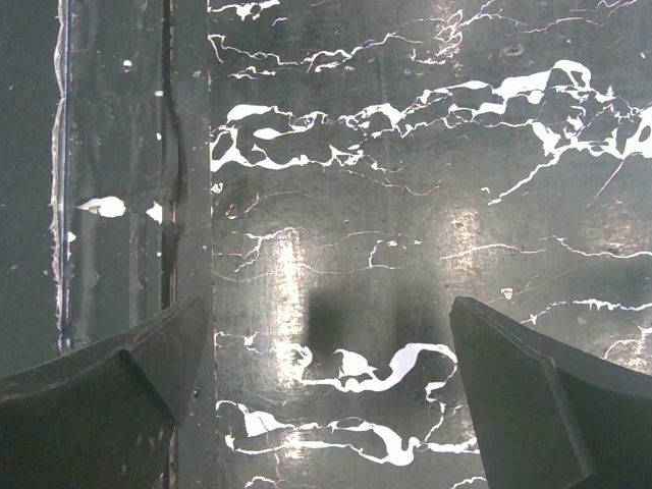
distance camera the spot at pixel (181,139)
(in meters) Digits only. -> 0.269
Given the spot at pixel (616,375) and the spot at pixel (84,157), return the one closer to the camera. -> spot at pixel (616,375)
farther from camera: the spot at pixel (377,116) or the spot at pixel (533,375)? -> spot at pixel (377,116)
